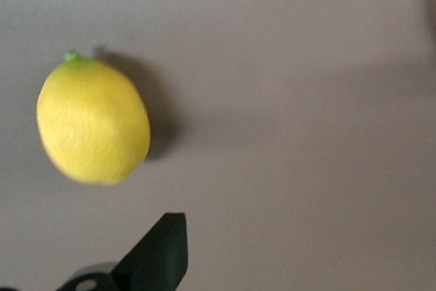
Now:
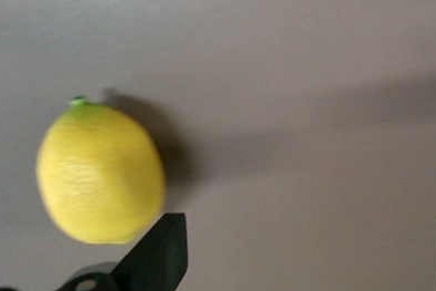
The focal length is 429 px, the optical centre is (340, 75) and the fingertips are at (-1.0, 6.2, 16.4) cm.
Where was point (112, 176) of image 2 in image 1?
[104, 121]
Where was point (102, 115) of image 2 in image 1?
[94, 69]
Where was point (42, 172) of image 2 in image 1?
[41, 116]
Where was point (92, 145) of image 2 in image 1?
[85, 93]
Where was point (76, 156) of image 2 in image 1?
[71, 102]
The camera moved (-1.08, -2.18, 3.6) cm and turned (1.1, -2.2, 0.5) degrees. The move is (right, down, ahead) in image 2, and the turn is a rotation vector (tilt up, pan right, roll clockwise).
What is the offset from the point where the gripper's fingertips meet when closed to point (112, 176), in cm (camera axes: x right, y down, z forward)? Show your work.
Same point in image 1: (104, 121)
Lens distortion: small
Corrected for the turn = (104, 121) rotated by (-1.1, 2.2, -0.5) degrees = (125, 130)
Parallax in y = 130 - 176 = -46 px
Pixels from centre = 130 - 75 = 55 px
Depth = (focal length · move down - pixels from centre · move ahead) / parallax = (429 · (-2.18) - 55 · 3.6) / (-46) = (-935.22 - 198) / (-46) = -1133.22 / (-46) = 24.6 cm
Right of the camera ≈ -13.2 cm
Down from the camera ≈ 5.9 cm
From the fingertips = (right, down, depth) - fingertips = (-13.2, 5.9, 24.6) - (-1.0, 6.2, 16.4) = (-12.2, -0.3, 8.2) cm
If I closed now, would that point be between the fingertips? no
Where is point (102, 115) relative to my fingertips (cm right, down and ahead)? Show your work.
Same point in image 1: (94, 69)
Lens distortion: small
Corrected for the turn = (94, 69) rotated by (-1.1, 2.2, -0.5) degrees = (115, 79)
Parallax in y = 79 - 115 = -36 px
Pixels from centre = 79 - 75 = 4 px
Depth = (focal length · move down - pixels from centre · move ahead) / parallax = (429 · (-2.18) - 4 · 3.6) / (-36) = (-935.22 - 14.4) / (-36) = -949.62 / (-36) = 26.4 cm
Right of the camera ≈ -14.8 cm
Down from the camera ≈ 2.5 cm
From the fingertips = (right, down, depth) - fingertips = (-14.8, 2.5, 26.4) - (-1.0, 6.2, 16.4) = (-13.8, -3.7, 10.0) cm
If I closed now, would that point be between the fingertips? no
